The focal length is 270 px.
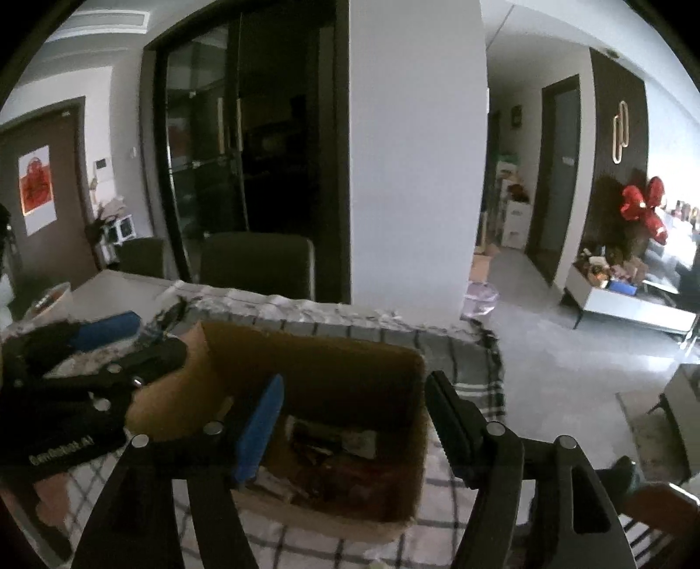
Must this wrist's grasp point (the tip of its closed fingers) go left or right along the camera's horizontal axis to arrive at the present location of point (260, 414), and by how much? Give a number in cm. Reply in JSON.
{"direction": "left", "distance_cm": 3.5}

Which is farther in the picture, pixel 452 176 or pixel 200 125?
pixel 200 125

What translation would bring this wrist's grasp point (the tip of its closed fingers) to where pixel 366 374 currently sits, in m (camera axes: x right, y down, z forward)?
(0.011, 0.032, 0.117)

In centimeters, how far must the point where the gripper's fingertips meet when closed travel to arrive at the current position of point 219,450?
7.7

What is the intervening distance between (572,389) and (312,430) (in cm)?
161.5

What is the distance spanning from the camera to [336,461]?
0.871ft

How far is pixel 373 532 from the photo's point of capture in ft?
0.394

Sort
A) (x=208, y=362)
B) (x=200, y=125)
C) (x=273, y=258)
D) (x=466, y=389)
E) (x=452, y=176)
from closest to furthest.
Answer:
1. (x=208, y=362)
2. (x=466, y=389)
3. (x=273, y=258)
4. (x=452, y=176)
5. (x=200, y=125)

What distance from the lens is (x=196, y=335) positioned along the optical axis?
25.5 cm

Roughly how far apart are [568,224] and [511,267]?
2.595ft

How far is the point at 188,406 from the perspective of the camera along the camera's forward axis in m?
0.237

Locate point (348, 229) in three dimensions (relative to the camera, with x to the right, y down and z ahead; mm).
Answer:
(-27, -352, 1289)

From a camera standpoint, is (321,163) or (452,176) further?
(321,163)

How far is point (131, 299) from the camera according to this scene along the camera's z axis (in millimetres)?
602

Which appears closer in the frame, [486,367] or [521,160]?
[486,367]

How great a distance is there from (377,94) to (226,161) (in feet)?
3.198

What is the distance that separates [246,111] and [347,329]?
146.9 centimetres

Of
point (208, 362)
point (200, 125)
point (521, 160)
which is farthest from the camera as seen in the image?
point (521, 160)

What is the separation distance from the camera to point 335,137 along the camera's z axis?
3.770 feet

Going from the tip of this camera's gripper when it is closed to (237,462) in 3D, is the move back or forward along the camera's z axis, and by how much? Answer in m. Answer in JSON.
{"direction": "back", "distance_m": 0.066}

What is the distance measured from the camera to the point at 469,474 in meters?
0.063

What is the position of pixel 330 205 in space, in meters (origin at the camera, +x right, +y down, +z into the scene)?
(-0.126, -0.511, 1.365)

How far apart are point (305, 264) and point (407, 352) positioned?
44.4 centimetres

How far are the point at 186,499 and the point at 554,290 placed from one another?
110.07 inches

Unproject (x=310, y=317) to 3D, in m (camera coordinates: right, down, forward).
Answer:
(-0.086, 0.032, 0.528)

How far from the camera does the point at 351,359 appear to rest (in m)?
0.241

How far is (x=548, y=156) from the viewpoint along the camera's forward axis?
2.163 meters
